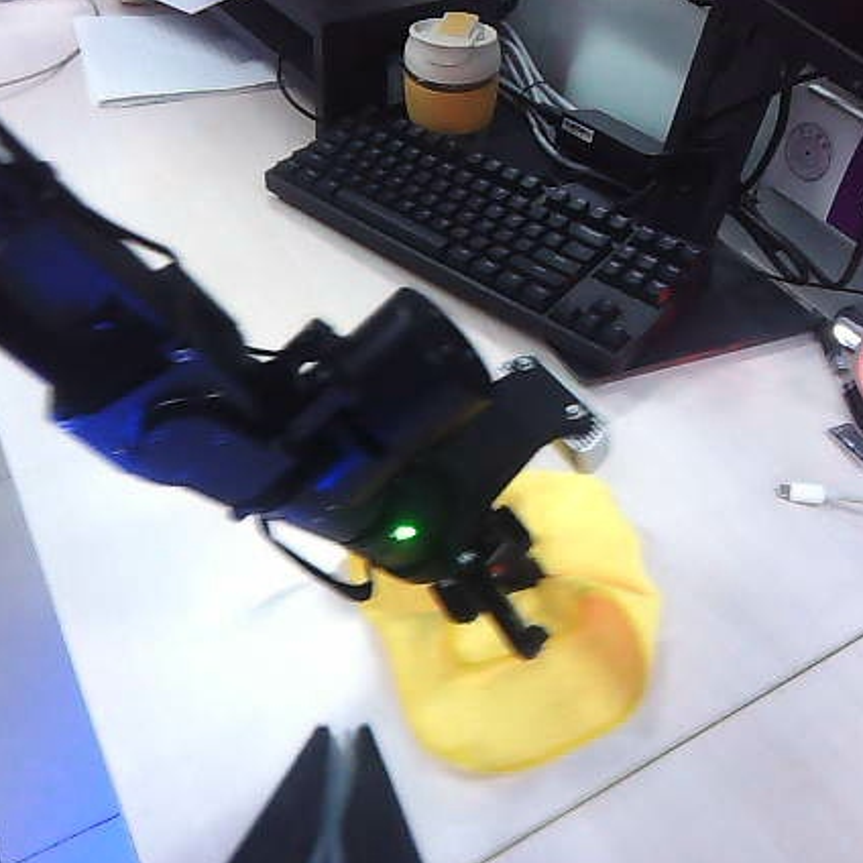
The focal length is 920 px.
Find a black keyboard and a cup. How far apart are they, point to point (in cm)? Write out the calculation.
Black keyboard: pixel (566, 267), depth ≈ 69.5 cm
Cup: pixel (452, 49), depth ≈ 79.0 cm
Gap across the image ≈ 21.3 cm
Depth gap = 79.0 - 69.5 = 9.5 cm
Total distance = sqrt(gap across the image^2 + depth gap^2) = sqrt(21.3^2 + 9.5^2) = 23.3 cm
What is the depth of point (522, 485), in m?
0.571
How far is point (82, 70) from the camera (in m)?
0.976
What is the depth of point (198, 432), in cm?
33.9
